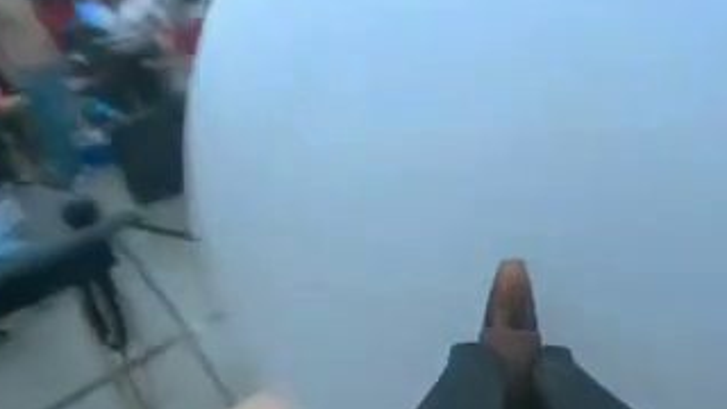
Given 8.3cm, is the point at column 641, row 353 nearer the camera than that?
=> No.
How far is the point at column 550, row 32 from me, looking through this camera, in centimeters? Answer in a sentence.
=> The depth of the point at column 550, row 32 is 14.7cm.
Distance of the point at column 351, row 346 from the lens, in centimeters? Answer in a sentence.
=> The point at column 351, row 346 lies at roughly 16.6cm from the camera.
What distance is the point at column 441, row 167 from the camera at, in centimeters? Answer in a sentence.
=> The point at column 441, row 167 appears at a camera distance of 15.3cm.
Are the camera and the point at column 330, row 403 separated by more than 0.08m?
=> Yes.
